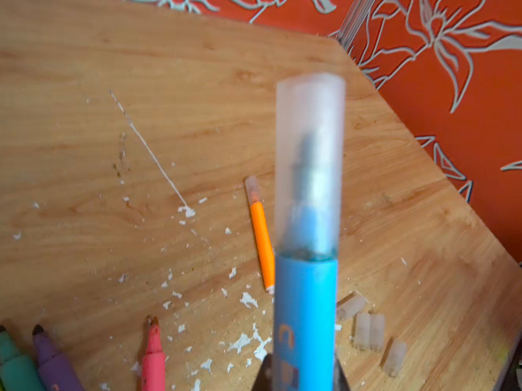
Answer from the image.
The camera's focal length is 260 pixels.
what move in the camera's directions, left/right, up/down and forward/back, gets the translucent pen cap at [309, 134] to where the orange pen at [265, 252] is?
=> left: 33 mm, then down: 50 mm, then forward: 224 mm
is the translucent pen cap at [309, 134] more than 30 mm across
=> no
